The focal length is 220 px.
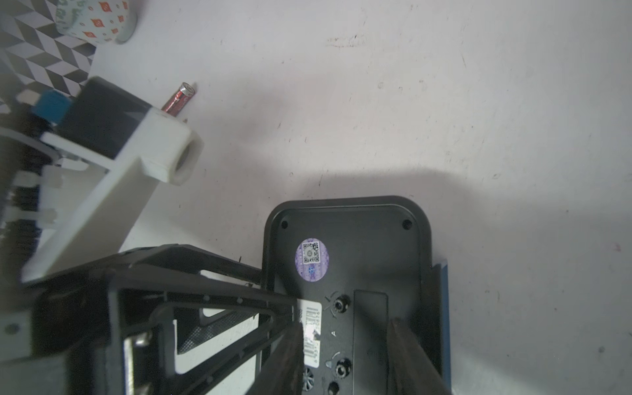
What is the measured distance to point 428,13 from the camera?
160 millimetres

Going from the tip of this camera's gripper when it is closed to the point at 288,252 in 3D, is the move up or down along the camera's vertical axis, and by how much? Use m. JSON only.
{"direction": "up", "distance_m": 0.021}

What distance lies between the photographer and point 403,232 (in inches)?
4.53

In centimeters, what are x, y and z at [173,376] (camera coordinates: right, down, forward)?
(-6.7, 7.2, 9.8)

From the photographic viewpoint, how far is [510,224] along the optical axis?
122mm

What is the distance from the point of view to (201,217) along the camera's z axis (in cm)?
22.3

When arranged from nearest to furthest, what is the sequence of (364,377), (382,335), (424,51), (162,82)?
(364,377), (382,335), (424,51), (162,82)

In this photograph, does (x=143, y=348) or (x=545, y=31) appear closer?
(x=143, y=348)

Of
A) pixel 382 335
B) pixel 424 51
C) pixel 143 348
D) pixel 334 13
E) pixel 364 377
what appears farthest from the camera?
pixel 334 13

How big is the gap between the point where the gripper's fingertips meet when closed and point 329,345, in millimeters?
36

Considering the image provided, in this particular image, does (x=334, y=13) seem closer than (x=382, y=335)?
No

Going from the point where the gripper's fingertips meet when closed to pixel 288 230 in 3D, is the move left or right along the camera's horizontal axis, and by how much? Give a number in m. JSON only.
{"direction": "left", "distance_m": 0.023}

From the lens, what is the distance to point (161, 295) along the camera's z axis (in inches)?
3.78

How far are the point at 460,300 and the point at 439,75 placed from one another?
0.135 m

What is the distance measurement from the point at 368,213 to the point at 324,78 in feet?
0.410

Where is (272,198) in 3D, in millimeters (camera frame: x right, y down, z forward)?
(-43, -3, 190)

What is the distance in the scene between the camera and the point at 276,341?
0.435 ft

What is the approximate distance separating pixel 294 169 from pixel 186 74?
209 mm

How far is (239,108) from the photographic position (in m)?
0.225

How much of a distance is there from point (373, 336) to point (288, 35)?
24.5cm

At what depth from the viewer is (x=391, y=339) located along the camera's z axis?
8.1 centimetres

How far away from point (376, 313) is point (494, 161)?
0.106 meters

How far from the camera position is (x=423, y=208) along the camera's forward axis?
0.461ft

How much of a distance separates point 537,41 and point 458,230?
115 millimetres

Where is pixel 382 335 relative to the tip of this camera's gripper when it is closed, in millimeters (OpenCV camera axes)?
(30, 12, 17)

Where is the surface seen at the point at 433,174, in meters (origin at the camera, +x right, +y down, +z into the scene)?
(0.071, -0.017, 0.141)

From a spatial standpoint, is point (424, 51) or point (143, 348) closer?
point (143, 348)
